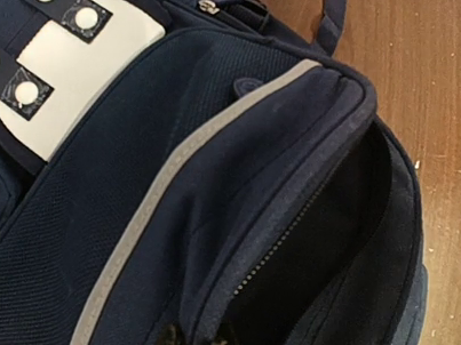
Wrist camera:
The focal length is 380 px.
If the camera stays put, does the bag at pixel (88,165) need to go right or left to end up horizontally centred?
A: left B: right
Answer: B: right
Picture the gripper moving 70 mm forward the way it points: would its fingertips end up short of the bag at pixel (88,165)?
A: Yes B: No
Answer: A: Yes
